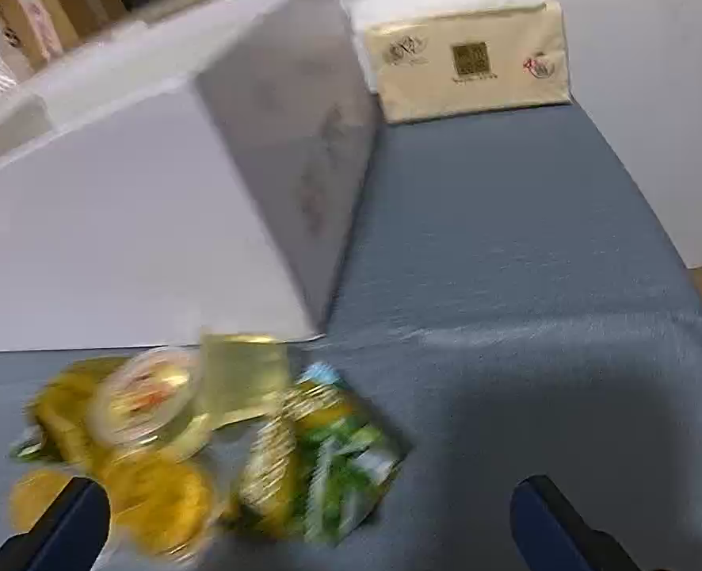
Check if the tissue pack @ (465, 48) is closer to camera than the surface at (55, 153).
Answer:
no
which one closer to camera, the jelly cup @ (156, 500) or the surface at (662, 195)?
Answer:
Between the jelly cup @ (156, 500) and the surface at (662, 195), the one more in the foreground is the jelly cup @ (156, 500).
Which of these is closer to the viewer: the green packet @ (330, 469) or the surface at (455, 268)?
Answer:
Between the green packet @ (330, 469) and the surface at (455, 268), the lens is nearest to the green packet @ (330, 469).
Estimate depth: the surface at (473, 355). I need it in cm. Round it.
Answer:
The surface at (473, 355) has a depth from the camera of 18 centimeters.
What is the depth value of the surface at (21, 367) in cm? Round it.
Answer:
Relative to the camera, the surface at (21, 367) sits at a depth of 25 centimeters.
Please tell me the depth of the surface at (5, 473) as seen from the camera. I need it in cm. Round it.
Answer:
The surface at (5, 473) sits 19 centimeters from the camera.
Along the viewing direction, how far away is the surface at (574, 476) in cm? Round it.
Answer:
The camera's distance to the surface at (574, 476) comes out to 14 centimeters.
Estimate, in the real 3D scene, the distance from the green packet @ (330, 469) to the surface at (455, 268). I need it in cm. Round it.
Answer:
The green packet @ (330, 469) and the surface at (455, 268) sit about 12 centimeters from each other.
